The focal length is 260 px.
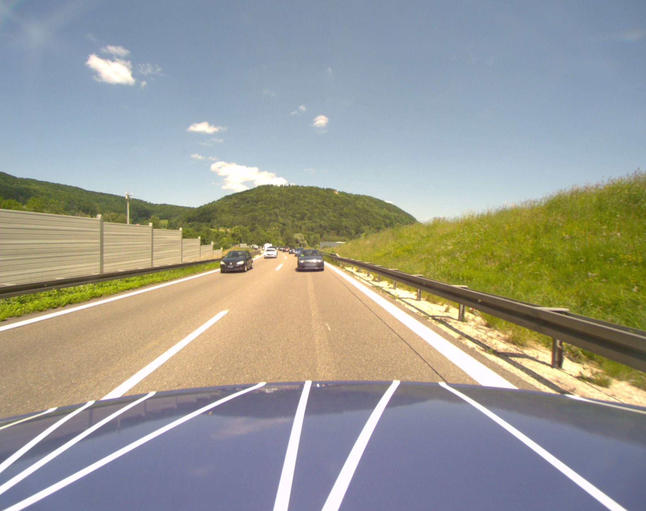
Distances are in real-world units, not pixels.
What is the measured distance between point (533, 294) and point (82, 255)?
15.7m

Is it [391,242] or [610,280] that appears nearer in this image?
[610,280]

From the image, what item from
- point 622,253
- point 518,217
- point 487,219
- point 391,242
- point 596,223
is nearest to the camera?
point 622,253

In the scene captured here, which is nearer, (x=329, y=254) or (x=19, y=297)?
(x=19, y=297)

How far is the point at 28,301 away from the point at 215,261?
14.4m

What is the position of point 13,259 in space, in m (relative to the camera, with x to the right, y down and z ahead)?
(-9.92, 0.12, 7.77)

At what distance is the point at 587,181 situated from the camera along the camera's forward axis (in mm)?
12013

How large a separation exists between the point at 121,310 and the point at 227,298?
9.66 feet

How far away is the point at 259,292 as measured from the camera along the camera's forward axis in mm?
9777

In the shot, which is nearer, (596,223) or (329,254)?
(596,223)

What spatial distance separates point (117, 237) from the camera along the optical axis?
40.1 feet

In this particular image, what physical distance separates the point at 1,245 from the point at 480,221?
21.3 m

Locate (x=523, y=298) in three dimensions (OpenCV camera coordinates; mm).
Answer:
(5028, 1077, 6893)

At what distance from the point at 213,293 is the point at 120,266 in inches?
266

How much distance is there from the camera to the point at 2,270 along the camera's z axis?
748 centimetres

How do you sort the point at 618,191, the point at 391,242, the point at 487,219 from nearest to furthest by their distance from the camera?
the point at 618,191 → the point at 487,219 → the point at 391,242

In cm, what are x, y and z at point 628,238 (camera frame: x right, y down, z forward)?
(780, -43, 713)

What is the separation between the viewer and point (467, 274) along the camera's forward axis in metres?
9.86

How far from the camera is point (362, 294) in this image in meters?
8.87

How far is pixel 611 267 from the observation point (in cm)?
644

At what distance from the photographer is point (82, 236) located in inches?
404

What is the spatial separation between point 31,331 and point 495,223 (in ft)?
57.9

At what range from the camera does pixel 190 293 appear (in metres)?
9.73
